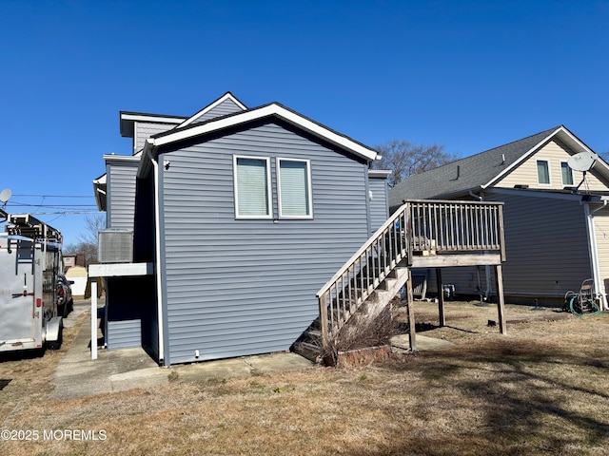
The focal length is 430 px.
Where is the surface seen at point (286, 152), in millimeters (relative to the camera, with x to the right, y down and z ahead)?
(-362, -1556, 8922)

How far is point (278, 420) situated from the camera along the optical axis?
4.71 m

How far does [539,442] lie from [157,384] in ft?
16.6

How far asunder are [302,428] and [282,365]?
9.95 ft

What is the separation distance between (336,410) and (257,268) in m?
4.00

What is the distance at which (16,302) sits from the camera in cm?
852

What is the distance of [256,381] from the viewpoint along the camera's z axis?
252 inches

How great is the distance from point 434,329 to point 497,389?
506 cm

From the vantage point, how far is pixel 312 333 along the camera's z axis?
7.93 metres

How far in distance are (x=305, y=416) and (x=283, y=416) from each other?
0.84ft

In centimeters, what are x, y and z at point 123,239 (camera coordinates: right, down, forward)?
(-373, 24, 892)

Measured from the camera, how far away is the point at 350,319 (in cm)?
767

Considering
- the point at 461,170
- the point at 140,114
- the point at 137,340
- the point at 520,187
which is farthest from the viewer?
the point at 461,170

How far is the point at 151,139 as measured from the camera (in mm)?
7801

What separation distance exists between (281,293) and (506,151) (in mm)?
14197

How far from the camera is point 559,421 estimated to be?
14.5ft

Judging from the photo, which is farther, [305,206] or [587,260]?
[587,260]

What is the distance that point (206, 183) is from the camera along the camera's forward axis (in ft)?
27.2

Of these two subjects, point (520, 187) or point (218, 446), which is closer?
point (218, 446)

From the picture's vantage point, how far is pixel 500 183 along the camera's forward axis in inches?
648

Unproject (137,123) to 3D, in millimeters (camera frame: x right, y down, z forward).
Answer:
(-4859, -3032, 12617)

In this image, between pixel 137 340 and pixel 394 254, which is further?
pixel 137 340

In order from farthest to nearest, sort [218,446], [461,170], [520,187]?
[461,170], [520,187], [218,446]
